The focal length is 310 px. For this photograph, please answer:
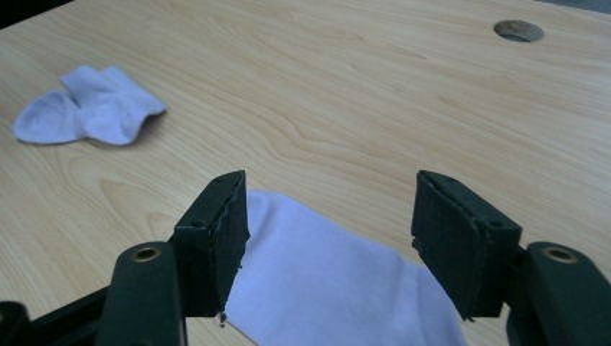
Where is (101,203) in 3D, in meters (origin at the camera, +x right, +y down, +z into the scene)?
(-0.145, 0.022, 0.223)

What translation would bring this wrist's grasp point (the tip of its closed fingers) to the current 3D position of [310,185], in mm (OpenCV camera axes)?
(-5, 2, 110)

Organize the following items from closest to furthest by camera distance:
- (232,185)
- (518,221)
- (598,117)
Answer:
(232,185), (518,221), (598,117)

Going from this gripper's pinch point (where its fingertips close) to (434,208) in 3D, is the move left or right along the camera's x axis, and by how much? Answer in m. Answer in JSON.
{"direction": "right", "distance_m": 0.028}

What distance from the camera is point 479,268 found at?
0.229 feet

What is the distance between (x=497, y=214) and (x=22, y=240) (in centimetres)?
27.2

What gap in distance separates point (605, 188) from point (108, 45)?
489 millimetres

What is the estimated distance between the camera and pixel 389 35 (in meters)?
0.35

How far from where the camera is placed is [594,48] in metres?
0.31

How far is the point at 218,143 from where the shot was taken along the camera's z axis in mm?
254

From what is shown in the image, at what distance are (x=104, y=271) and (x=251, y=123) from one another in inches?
5.89

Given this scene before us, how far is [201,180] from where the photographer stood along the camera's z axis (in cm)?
23.1

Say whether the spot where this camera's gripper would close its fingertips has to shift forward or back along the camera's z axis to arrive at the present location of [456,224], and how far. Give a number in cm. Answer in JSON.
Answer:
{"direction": "back", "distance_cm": 3.4}

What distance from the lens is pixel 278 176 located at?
0.23 metres

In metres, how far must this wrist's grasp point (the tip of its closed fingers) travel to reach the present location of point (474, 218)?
0.05

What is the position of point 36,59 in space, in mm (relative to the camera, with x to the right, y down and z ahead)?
(-306, -129, 355)

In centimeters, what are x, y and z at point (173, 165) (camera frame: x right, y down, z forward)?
(-10.2, -0.6, 24.2)

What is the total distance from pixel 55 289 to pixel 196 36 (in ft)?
0.97

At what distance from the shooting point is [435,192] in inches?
3.43

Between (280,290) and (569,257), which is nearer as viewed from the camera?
(569,257)

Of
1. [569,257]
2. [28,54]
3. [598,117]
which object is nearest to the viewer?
[569,257]

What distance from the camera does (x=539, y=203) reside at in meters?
0.20

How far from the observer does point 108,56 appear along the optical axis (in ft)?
1.15

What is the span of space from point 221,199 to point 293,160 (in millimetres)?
157

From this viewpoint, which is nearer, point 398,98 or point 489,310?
point 489,310

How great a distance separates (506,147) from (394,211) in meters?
0.11

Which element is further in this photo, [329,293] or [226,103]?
[226,103]
